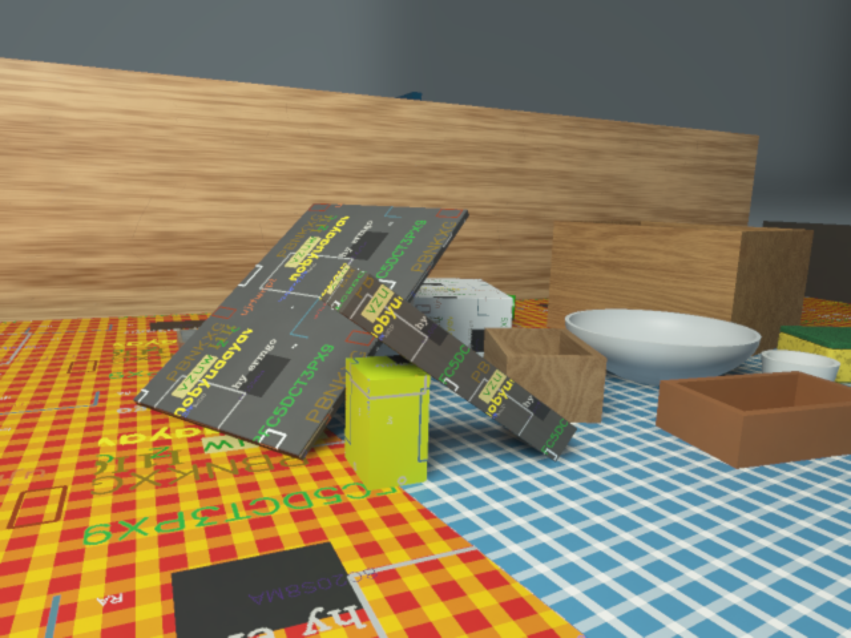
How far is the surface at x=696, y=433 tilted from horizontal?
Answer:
90 degrees
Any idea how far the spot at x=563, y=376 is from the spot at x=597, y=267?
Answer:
0.293 m
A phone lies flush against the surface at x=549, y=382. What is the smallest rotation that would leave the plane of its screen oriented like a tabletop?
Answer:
90 degrees
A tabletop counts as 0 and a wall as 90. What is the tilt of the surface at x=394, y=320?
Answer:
90 degrees
